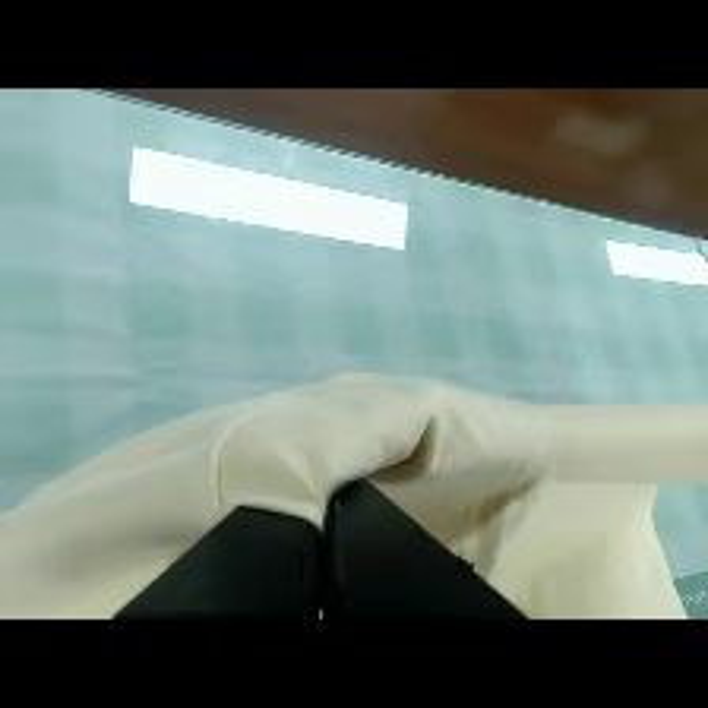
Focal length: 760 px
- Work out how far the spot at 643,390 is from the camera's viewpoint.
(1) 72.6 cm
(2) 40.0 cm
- (1) 72.6 cm
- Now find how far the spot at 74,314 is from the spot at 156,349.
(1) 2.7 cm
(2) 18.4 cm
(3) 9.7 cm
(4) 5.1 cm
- (4) 5.1 cm
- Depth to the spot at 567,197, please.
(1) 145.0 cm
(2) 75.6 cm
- (2) 75.6 cm
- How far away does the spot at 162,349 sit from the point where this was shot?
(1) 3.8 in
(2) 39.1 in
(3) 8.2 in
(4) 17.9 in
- (4) 17.9 in
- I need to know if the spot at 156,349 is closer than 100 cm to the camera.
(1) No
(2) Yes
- (2) Yes
